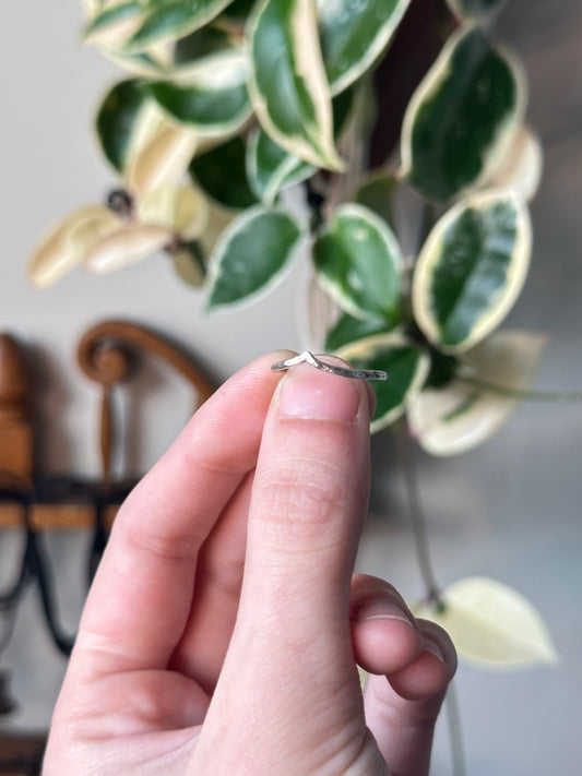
* **real length of the silver ring:** 2 cm
* **depth of the silver ring:** 16 cm
